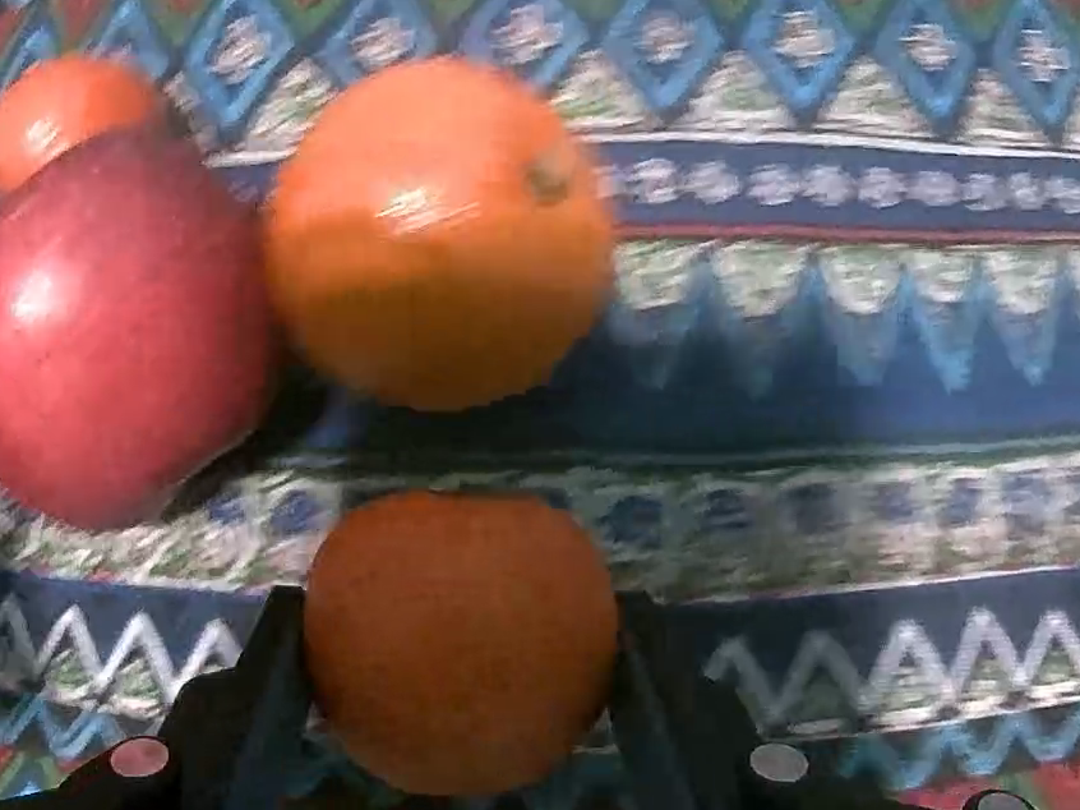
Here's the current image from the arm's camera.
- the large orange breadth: 57 millimetres
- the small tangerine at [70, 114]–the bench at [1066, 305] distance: 231 millimetres
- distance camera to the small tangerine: 147 millimetres
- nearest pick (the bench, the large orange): The large orange
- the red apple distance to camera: 111 millimetres
